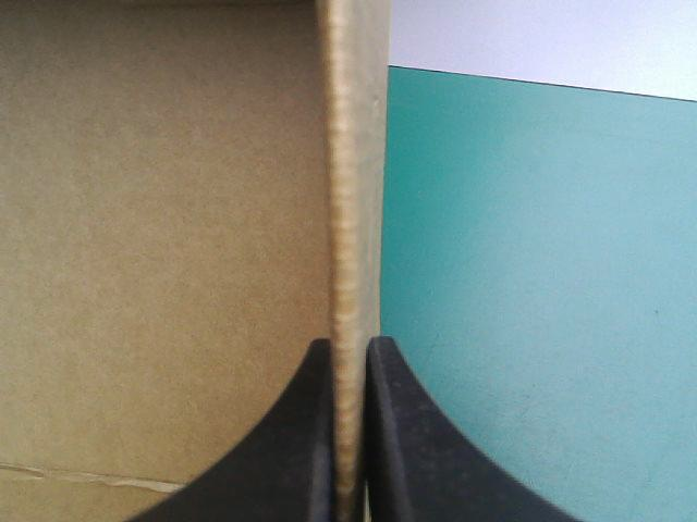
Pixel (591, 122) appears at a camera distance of 521mm.
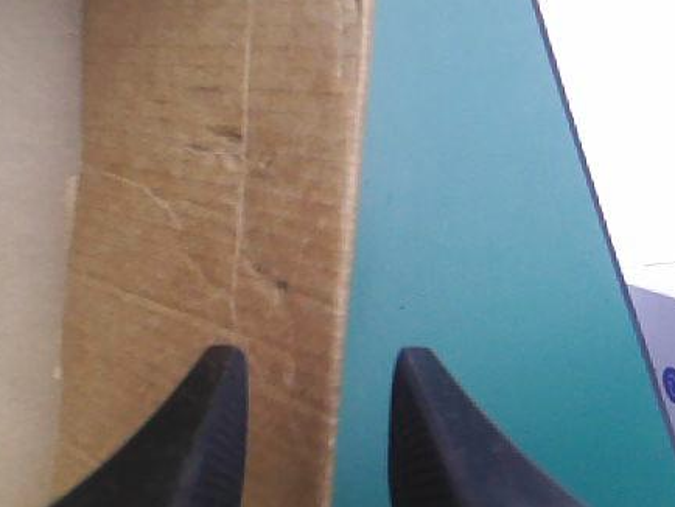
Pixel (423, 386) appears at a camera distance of 105mm.
